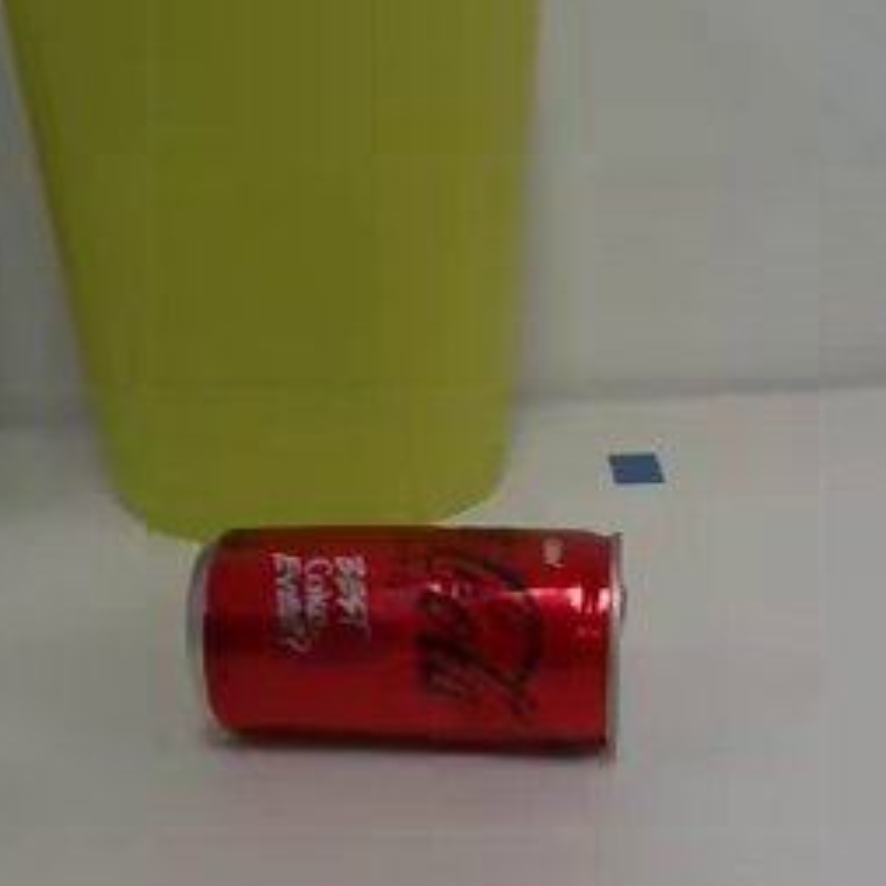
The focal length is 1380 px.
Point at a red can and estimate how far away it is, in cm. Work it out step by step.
Pixel: (313, 628)
Opposite edges: (189, 621), (616, 642)
Apparent size = √((616 - 189)² + (642 - 621)²) = 428 px
Physical size ≈ 10.4 cm
Depth = focal length × physical size / apparent size = 1380 × 10.4 / 428 = 33.5 cm
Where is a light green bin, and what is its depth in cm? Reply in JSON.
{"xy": [281, 131], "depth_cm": 43.0}
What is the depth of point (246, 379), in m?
0.474
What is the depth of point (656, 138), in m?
0.603
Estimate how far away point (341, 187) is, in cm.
44.2
